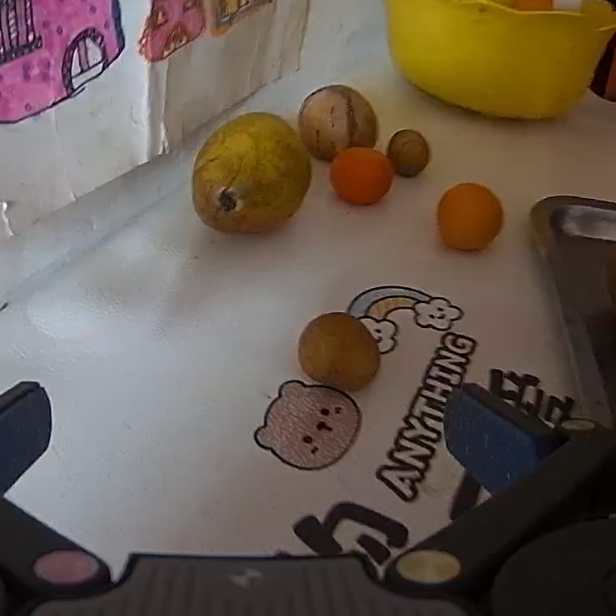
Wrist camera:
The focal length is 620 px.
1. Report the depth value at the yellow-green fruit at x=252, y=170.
Around 27.0 centimetres.
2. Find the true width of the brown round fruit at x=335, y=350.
Around 3.0 centimetres.
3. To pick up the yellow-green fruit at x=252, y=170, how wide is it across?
Around 5.7 centimetres.
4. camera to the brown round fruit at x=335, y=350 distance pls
Around 21.2 centimetres.
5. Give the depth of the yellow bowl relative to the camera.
Around 39.6 centimetres.
